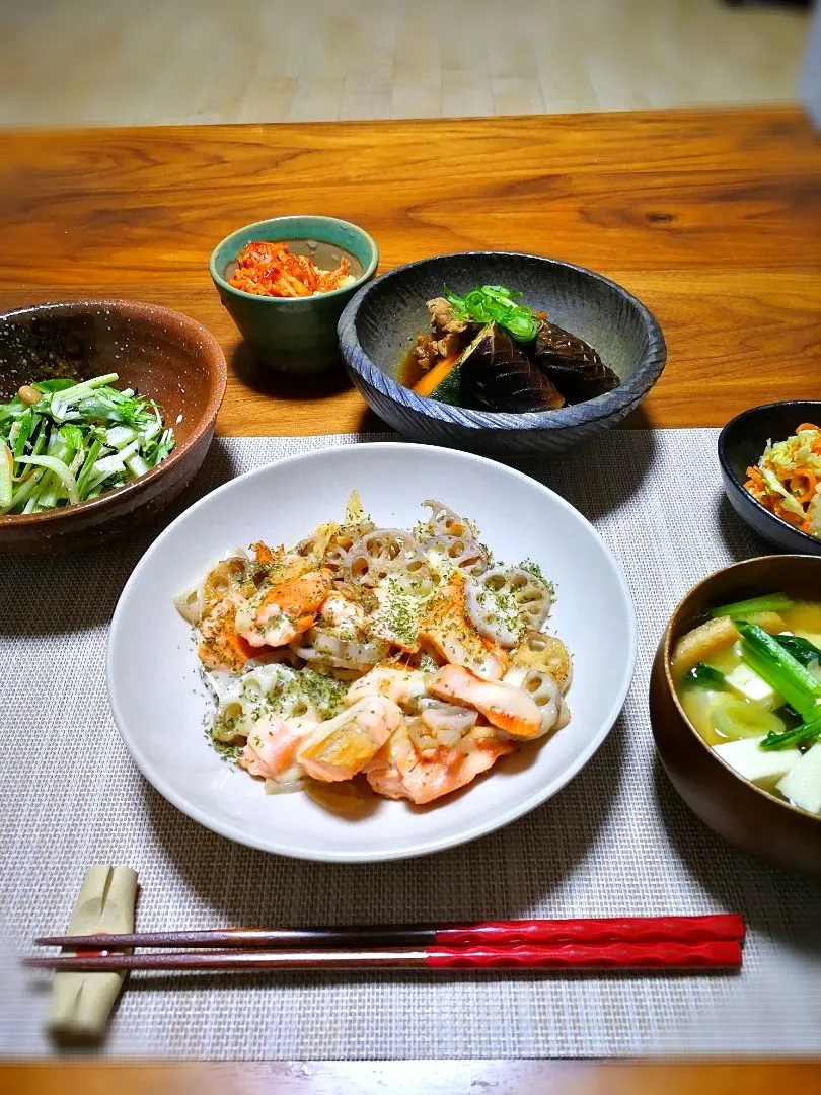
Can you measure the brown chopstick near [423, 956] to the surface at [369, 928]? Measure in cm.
1.8 cm
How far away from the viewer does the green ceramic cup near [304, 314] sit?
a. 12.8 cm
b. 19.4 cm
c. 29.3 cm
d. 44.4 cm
d
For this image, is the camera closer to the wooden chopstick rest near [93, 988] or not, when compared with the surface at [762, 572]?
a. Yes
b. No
a
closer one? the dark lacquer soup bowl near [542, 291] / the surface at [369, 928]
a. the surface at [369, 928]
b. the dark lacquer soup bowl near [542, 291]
a
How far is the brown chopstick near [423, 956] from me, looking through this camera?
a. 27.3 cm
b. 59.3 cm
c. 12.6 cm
a
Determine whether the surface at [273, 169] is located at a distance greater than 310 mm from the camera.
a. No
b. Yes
b
